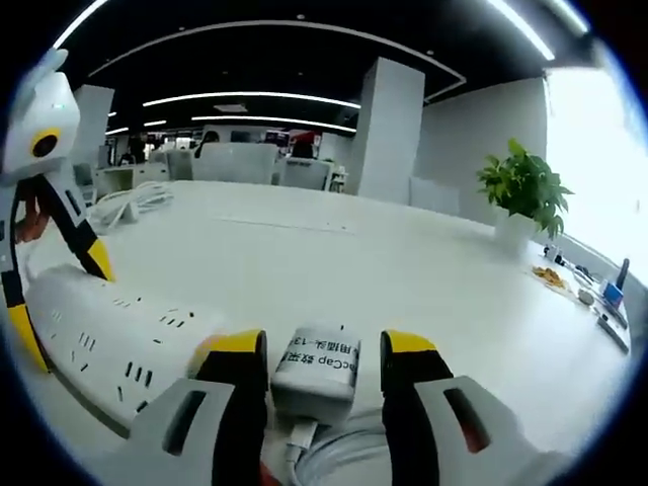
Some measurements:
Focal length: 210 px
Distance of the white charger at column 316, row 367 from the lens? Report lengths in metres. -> 0.078
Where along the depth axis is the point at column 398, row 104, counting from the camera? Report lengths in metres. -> 2.265
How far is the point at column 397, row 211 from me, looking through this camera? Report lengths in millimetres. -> 781
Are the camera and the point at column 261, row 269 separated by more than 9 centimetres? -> yes
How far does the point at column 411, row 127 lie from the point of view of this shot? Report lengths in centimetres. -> 237.3
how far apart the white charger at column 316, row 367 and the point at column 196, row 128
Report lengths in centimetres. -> 556.3
